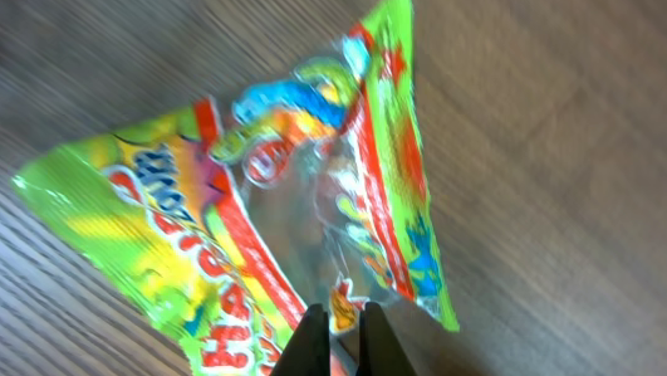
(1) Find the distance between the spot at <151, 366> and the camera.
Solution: 213 millimeters
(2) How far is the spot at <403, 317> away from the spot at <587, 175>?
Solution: 124 millimeters
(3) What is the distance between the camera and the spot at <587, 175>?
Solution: 212 millimeters
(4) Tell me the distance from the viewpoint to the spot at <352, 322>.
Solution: 210 millimeters
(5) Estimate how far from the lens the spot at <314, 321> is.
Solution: 83 millimeters
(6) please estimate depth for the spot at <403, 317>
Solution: 217 millimeters
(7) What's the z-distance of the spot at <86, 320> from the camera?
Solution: 208 millimeters
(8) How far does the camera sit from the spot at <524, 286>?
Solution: 218 millimeters
